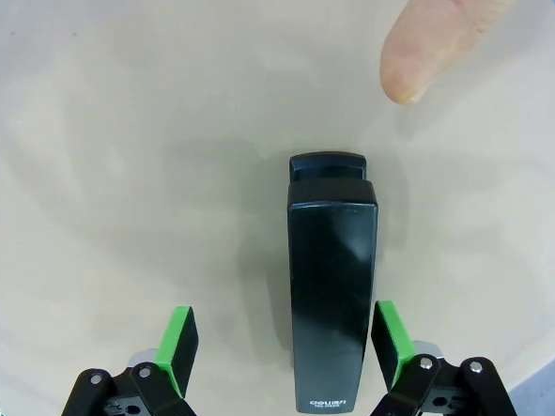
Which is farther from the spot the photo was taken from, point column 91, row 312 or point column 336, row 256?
point column 91, row 312
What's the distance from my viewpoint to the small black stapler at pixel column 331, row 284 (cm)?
10.6
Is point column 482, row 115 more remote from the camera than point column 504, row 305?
No.
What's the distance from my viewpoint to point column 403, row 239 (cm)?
15.0
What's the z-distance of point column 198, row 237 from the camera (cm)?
16.0
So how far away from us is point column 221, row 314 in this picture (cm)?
17.0
